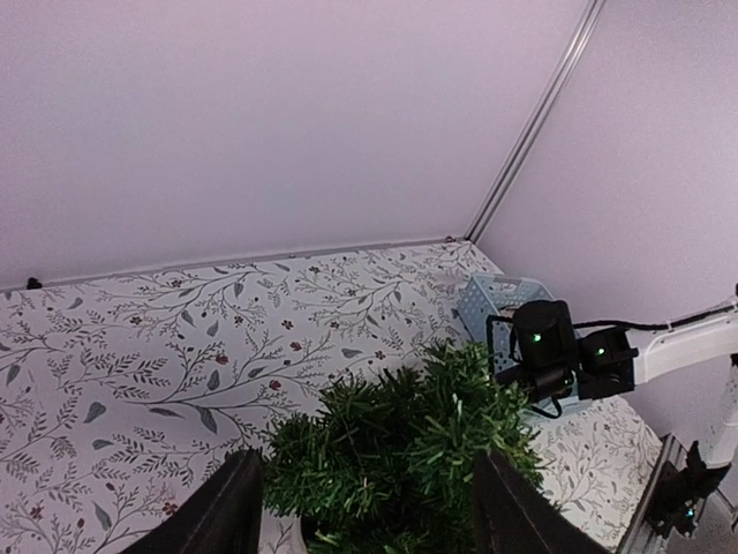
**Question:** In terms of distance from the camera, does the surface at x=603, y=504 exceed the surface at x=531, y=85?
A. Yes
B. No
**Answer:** B

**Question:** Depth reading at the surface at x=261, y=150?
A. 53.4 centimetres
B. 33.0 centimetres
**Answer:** A

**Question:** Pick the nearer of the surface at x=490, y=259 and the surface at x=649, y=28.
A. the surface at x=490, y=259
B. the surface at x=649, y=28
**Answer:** B

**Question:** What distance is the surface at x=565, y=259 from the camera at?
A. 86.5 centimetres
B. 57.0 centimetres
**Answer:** A

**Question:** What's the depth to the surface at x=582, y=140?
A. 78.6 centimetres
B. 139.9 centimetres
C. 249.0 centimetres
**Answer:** A

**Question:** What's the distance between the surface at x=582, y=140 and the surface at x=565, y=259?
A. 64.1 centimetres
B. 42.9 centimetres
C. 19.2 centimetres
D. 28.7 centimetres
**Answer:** D

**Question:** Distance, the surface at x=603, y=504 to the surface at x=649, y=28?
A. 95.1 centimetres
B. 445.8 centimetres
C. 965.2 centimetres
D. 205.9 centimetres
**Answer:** A

